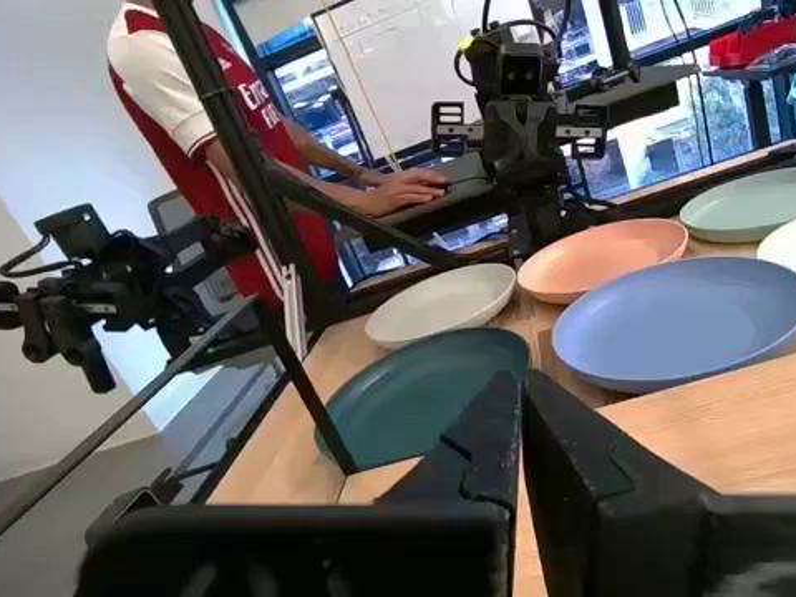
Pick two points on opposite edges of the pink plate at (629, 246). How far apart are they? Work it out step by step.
Real size ≈ 19.6 cm
Opposite edges: (524, 288), (678, 224)
Size in the image = √((678 - 524)² + (288 - 224)²) = 167 px
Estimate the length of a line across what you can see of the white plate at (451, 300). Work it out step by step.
Real size ≈ 19.6 cm
Opposite edges: (367, 324), (514, 284)
Size in the image = √((514 - 367)² + (324 - 284)²) = 152 px
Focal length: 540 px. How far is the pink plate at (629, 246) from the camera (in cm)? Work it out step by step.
Distance = focal length · real size / size in the image = 540 · 19.6 / 167 = 63.4 cm
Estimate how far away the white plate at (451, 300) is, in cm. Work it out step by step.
Distance = focal length · real size / size in the image = 540 · 19.6 / 152 = 69.6 cm
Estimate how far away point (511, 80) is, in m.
0.585
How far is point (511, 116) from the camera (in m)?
0.568
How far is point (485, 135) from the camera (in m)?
0.581
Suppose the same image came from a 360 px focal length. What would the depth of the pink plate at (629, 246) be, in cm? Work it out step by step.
Distance = focal length · real size / size in the image = 360 · 19.6 / 167 = 42.3 cm
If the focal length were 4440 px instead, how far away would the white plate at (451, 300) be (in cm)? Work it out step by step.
Distance = focal length · real size / size in the image = 4440 · 19.6 / 152 = 572.5 cm
